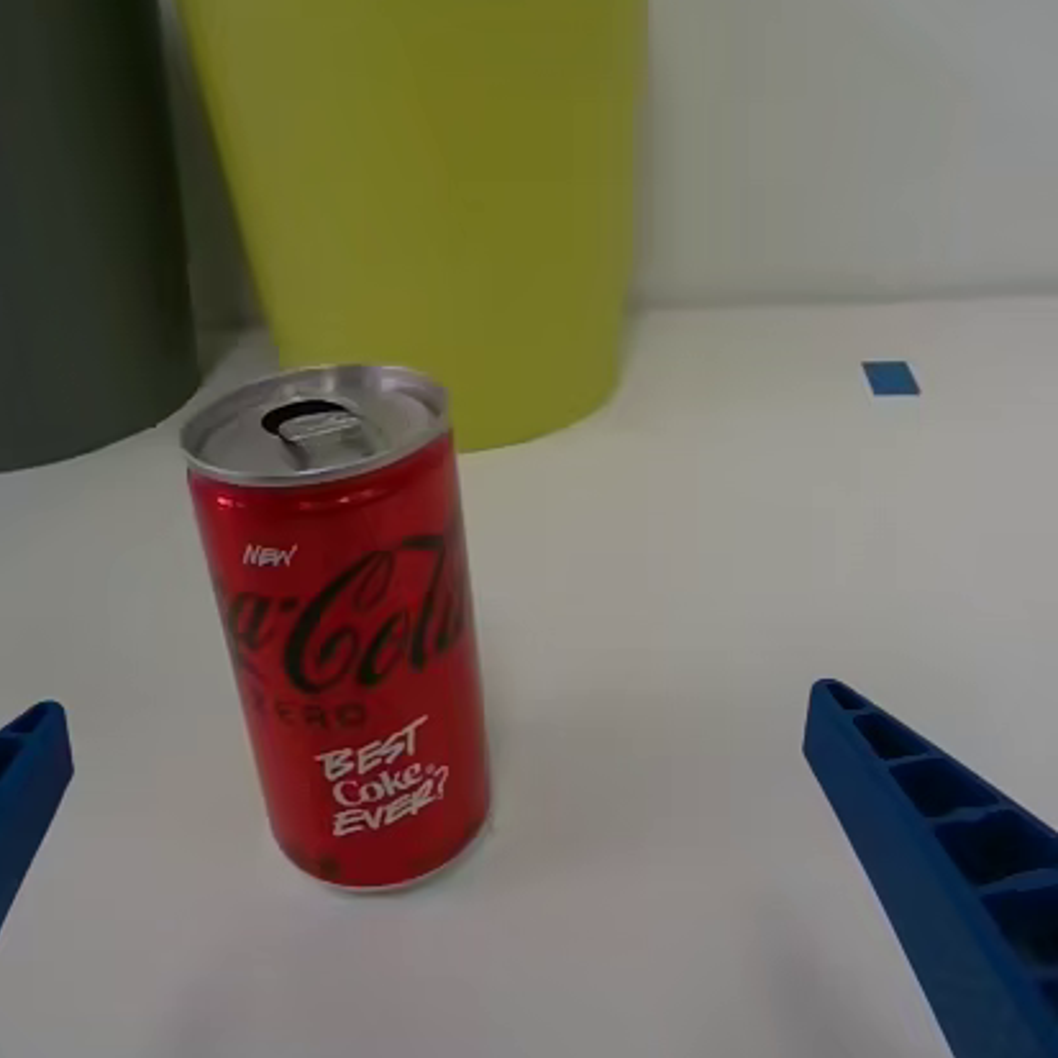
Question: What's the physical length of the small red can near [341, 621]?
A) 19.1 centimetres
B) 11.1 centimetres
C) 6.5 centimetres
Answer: B

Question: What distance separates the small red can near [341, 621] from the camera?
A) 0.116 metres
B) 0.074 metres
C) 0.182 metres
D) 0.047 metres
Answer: C

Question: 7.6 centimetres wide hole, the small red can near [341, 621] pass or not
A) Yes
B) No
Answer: A

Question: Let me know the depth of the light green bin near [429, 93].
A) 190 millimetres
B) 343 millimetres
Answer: B

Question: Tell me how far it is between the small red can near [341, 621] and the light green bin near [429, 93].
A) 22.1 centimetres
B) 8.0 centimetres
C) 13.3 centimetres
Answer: A

